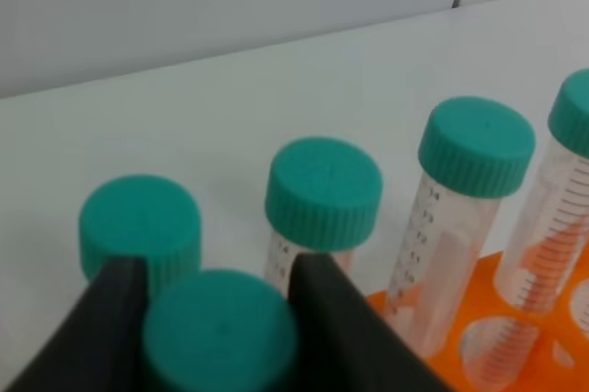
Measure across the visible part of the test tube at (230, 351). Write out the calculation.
Actual size: about 1.9 cm
Opposite edges: (144, 351), (297, 351)
Apparent size = 297 - 144 = 153 px
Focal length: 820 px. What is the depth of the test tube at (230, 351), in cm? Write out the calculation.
Depth = focal length * actual size / apparent size = 820 * 1.9 / 153 = 10.2 cm
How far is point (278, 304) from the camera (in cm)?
10.8
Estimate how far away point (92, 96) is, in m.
0.368
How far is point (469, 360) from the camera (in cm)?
22.3
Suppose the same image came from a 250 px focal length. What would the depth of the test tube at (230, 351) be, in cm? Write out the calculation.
Depth = focal length * actual size / apparent size = 250 * 1.9 / 153 = 3.1 cm
